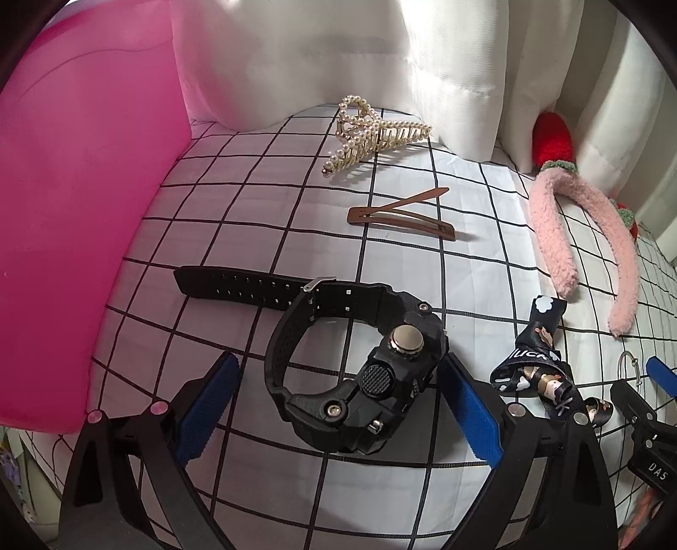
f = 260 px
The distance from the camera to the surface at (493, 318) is 125 mm.
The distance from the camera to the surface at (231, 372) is 102 mm.
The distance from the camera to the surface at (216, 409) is 85 mm.
